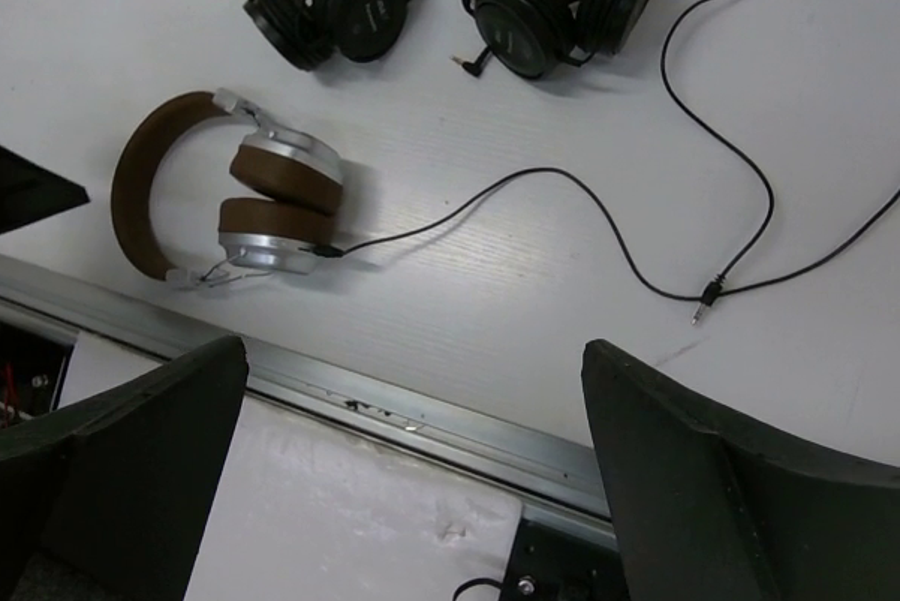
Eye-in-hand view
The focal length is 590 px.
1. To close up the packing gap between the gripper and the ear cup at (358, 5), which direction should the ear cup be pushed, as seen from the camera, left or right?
Right.
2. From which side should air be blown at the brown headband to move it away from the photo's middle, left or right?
Right.
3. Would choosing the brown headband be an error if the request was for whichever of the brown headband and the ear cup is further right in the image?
Yes.
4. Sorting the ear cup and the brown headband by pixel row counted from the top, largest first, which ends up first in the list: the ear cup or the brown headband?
The brown headband.
